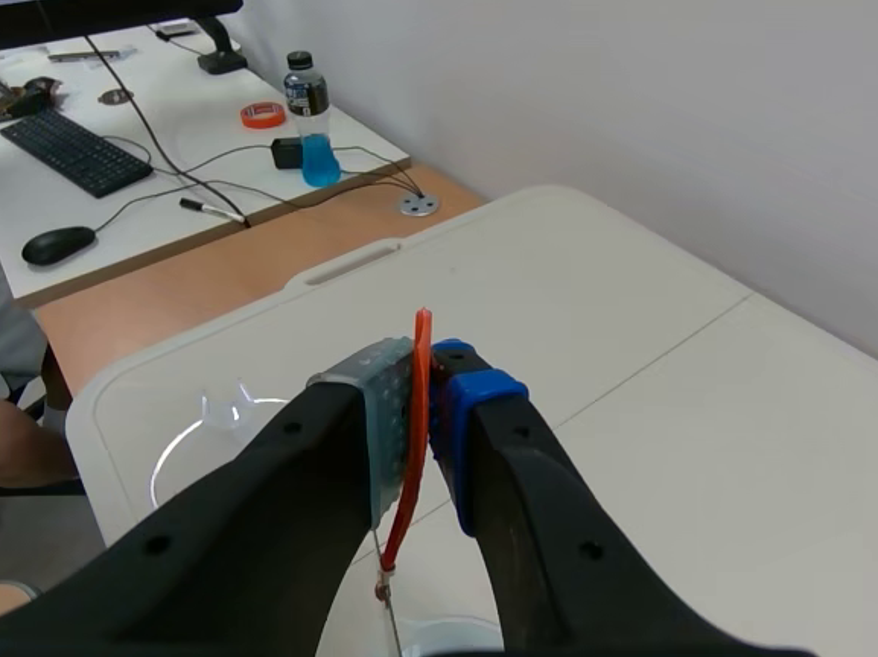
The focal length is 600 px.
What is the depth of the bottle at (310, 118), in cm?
97.9
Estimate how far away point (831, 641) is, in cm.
34.6
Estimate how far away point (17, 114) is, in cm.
126.6
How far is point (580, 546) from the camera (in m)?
0.067
